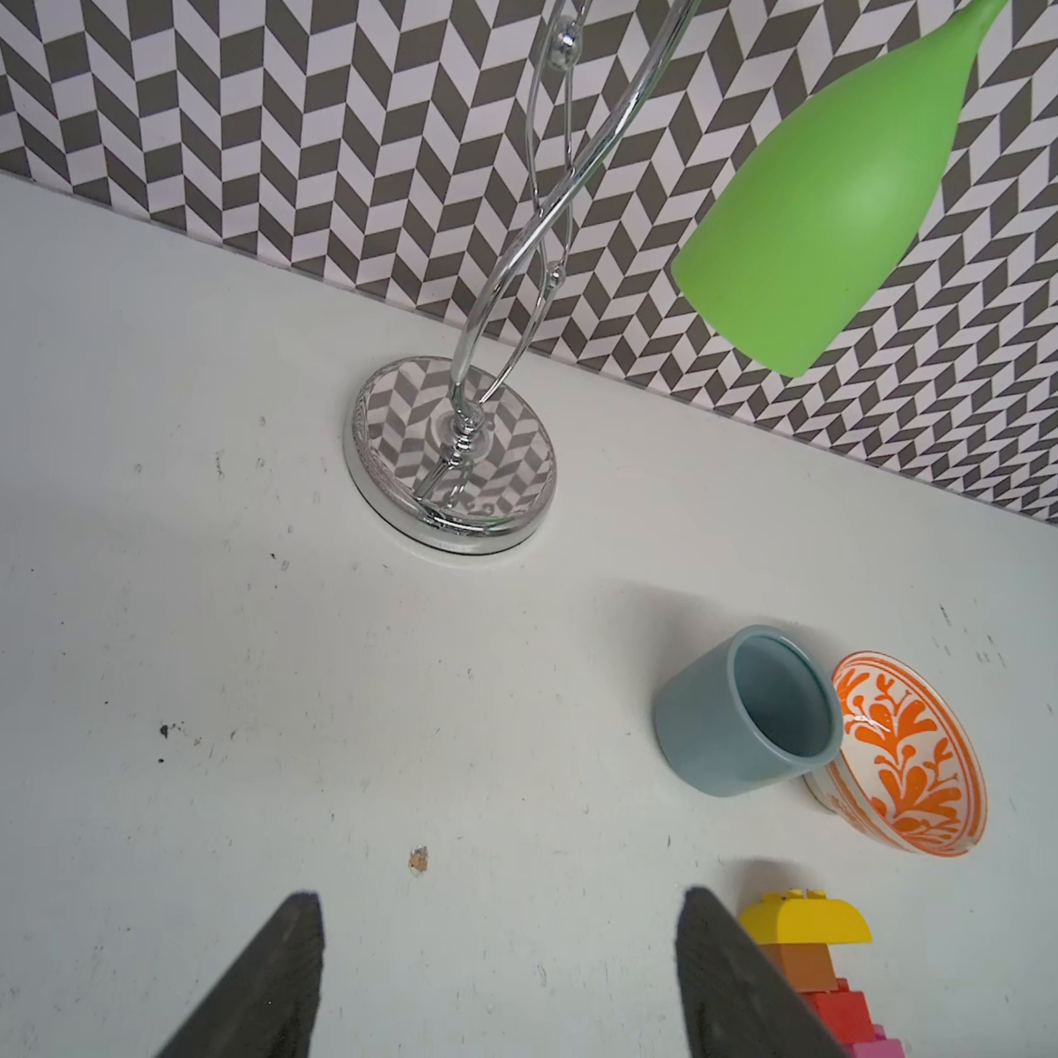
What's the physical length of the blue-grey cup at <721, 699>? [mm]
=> 97 millimetres.
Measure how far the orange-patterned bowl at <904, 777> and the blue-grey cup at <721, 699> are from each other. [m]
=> 0.180 metres.
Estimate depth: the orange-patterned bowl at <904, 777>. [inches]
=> 15.3 inches.
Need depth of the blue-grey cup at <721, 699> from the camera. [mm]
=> 312 millimetres.
